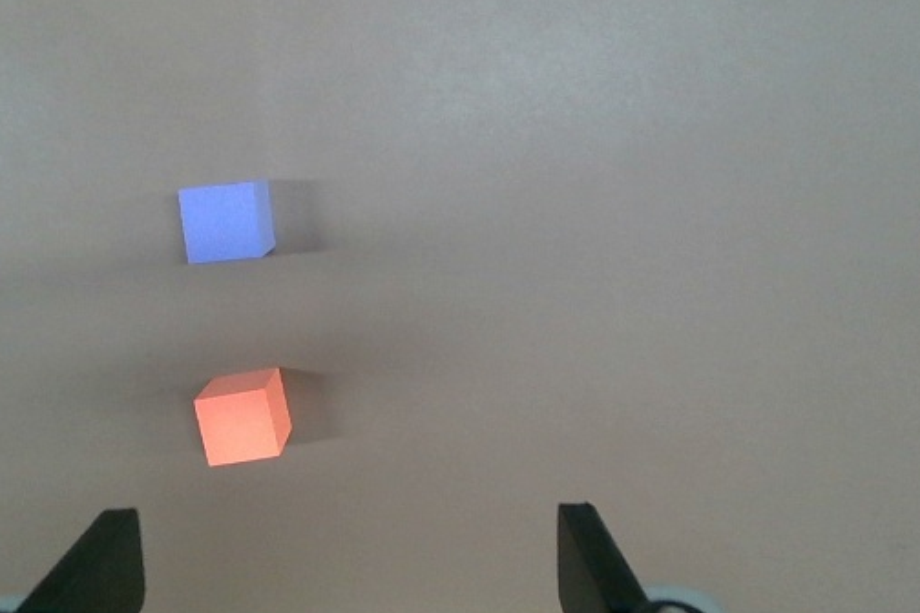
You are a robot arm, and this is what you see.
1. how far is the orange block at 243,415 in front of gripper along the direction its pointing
The orange block at 243,415 is 41.8 cm ahead.
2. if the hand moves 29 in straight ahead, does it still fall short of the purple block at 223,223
Nope
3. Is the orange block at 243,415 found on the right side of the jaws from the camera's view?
Nope
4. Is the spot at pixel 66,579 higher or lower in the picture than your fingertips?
The spot at pixel 66,579 is lower in the picture.
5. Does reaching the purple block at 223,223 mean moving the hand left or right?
Hmm, left.
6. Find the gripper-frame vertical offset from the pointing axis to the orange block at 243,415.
Shift 11.9 cm down.
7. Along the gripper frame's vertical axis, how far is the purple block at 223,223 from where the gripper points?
The gripper should go 4.2 cm up.
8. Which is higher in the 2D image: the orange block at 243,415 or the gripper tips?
The orange block at 243,415 is higher in the 2D image.
